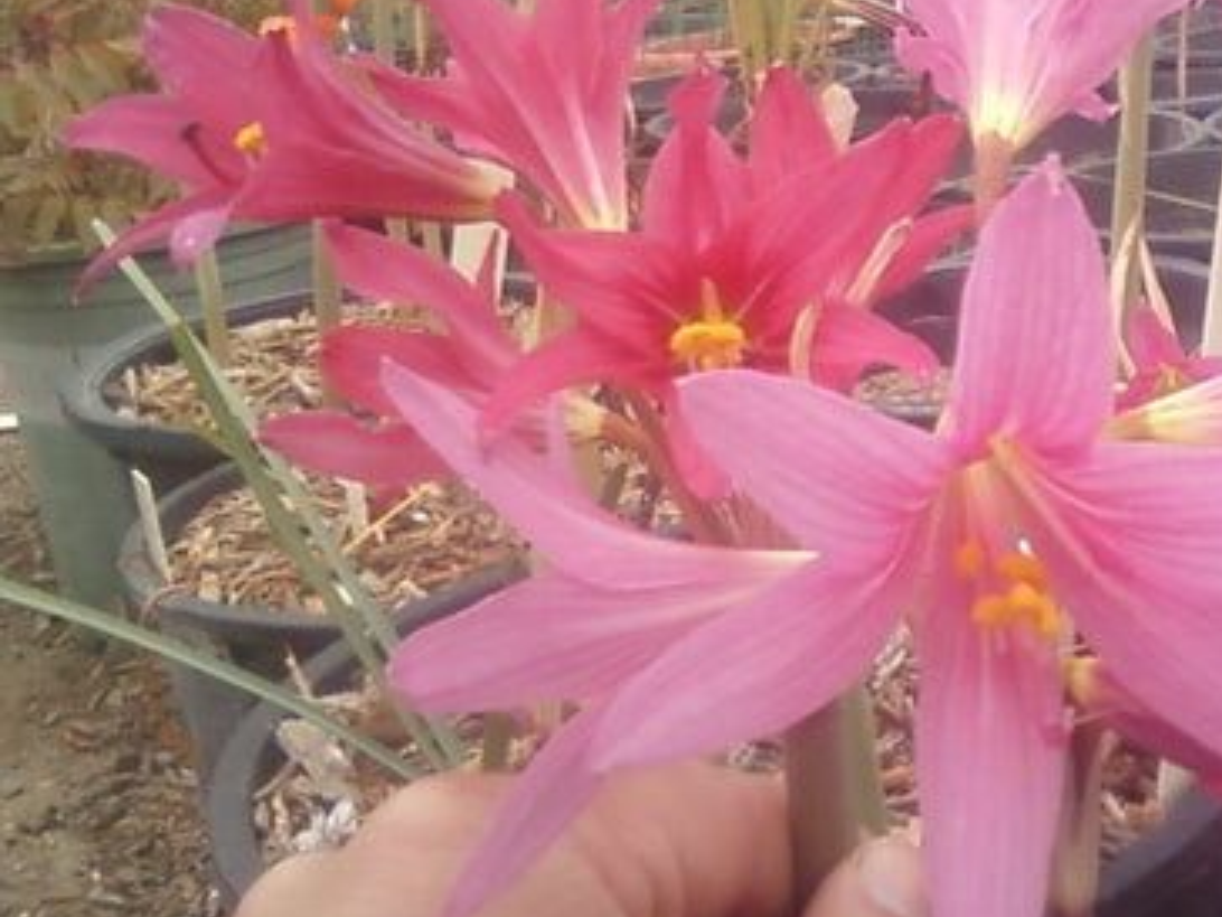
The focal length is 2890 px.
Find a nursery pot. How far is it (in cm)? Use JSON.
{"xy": [236, 619], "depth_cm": 193.6}
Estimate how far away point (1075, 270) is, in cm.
80.0
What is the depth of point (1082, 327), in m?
0.804
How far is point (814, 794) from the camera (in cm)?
96.1
